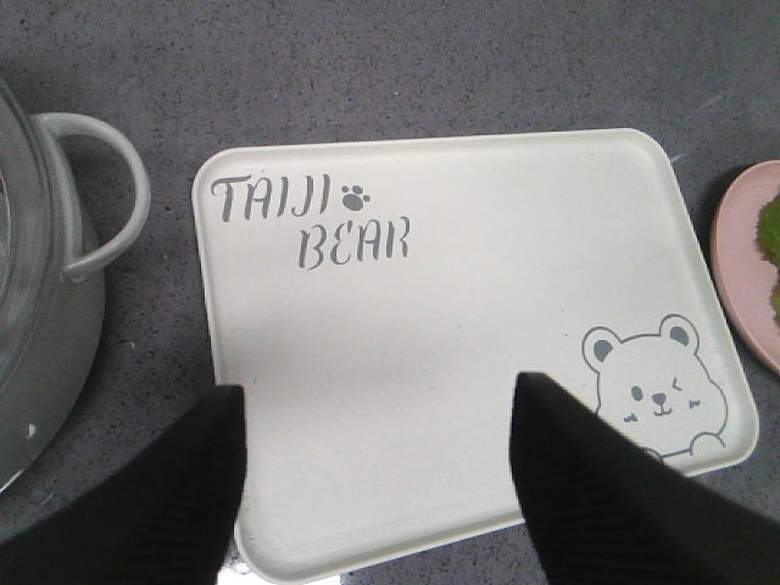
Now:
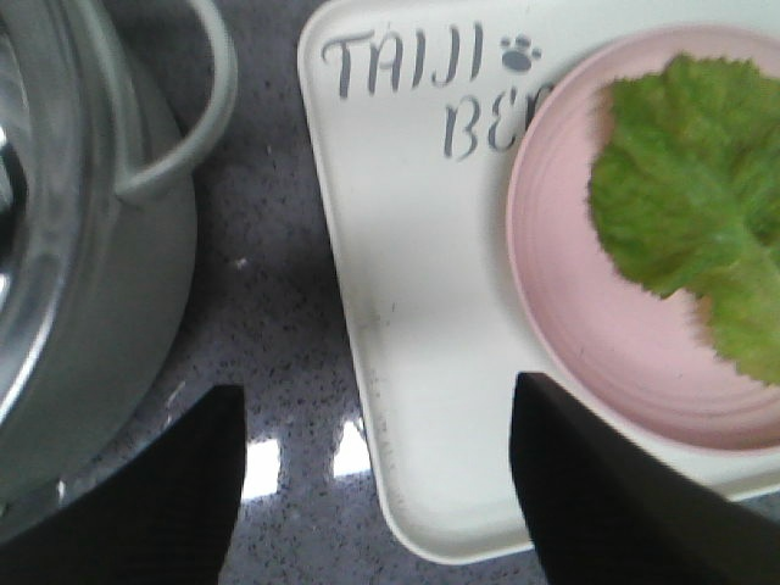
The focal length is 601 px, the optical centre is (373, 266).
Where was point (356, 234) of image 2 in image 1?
[230, 322]
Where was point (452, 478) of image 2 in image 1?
[299, 517]
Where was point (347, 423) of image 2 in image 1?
hidden
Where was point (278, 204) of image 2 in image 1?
[168, 297]
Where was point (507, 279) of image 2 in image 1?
[346, 358]
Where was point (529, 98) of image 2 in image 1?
[361, 228]
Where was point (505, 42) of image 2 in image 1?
[345, 188]
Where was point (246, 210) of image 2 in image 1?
[142, 301]
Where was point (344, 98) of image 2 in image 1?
[226, 220]
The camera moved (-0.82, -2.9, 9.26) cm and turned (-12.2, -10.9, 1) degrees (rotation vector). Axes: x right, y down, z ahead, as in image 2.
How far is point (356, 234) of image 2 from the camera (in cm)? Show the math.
Same point in image 1: (230, 322)
Lens distortion: small
Corrected for the turn = (230, 322) rotated by (12.2, 10.9, -1) degrees = (347, 195)
Shift in y = 195 - 234 = -39 px
Pixels from centre = 195 - 266 = -71 px
Depth = (focal length * move down - pixels from centre * move ahead) / shift = (601 * (-2.9) - (-71) * 9.26) / (-39) = (-1742.9 - (-657.46)) / (-39) = -1085.44 / (-39) = 27.8 cm
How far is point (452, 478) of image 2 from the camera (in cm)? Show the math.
Same point in image 1: (299, 517)
Lens distortion: small
Corrected for the turn = (299, 517) rotated by (12.2, 10.9, -1) degrees = (418, 376)
Shift in y = 376 - 478 = -102 px
Pixels from centre = 376 - 266 = 110 px
Depth = (focal length * move down - pixels from centre * move ahead) / shift = (601 * (-2.9) - 110 * 9.26) / (-102) = (-1742.9 - 1018.6) / (-102) = -2761.5 / (-102) = 27.1 cm
